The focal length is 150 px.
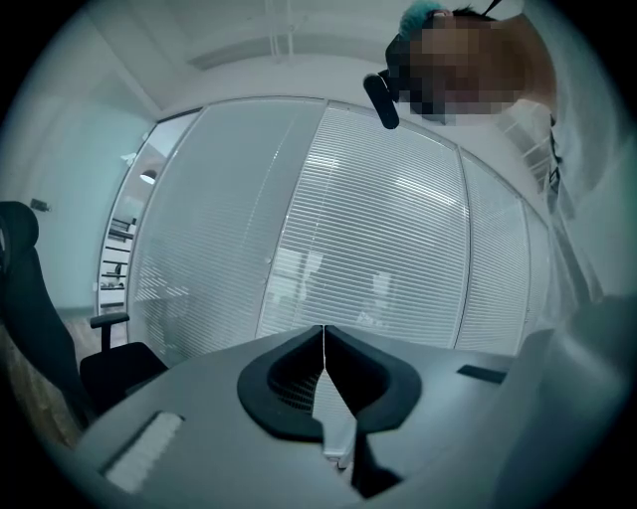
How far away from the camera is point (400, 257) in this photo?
0.668 m

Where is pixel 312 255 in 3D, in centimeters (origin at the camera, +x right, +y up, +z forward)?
(-3.8, -1.2, 66.3)

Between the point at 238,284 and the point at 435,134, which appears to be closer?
the point at 238,284

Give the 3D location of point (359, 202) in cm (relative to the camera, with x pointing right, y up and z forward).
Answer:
(19.3, 25.3, 70.5)

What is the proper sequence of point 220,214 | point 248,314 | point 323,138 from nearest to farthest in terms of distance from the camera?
point 248,314
point 220,214
point 323,138

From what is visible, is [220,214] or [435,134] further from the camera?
[435,134]

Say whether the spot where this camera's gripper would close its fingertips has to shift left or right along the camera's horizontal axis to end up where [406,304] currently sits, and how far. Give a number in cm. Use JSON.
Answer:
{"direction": "right", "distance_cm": 40.1}

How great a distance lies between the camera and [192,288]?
626 mm

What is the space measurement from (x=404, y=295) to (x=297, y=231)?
1.941ft

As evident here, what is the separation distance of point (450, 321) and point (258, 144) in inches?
59.05

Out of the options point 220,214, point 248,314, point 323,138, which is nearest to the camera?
point 248,314

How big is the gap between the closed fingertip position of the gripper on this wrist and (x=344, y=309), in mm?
565

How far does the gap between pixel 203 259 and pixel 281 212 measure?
46.9 centimetres

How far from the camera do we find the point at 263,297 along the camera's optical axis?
63.2 centimetres

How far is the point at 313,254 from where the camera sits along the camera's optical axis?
66.4 centimetres

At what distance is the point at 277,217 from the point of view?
27.07 inches

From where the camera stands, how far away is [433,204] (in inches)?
28.13

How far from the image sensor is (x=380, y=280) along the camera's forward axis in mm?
651

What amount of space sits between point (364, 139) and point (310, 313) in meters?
1.023

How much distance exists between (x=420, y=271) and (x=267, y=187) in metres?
0.883

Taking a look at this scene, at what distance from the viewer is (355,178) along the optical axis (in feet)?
2.378

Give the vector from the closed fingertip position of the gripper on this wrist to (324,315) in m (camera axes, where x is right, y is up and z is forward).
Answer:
(0.011, -0.220, 0.516)

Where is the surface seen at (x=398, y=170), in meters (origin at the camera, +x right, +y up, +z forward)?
(0.448, 0.478, 0.740)

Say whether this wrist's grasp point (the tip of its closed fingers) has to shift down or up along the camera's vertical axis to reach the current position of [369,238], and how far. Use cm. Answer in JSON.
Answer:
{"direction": "up", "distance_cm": 12.5}

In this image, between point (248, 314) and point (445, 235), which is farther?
point (445, 235)

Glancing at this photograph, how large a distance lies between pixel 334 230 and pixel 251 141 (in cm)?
76.8

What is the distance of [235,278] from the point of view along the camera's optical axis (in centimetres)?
64.3
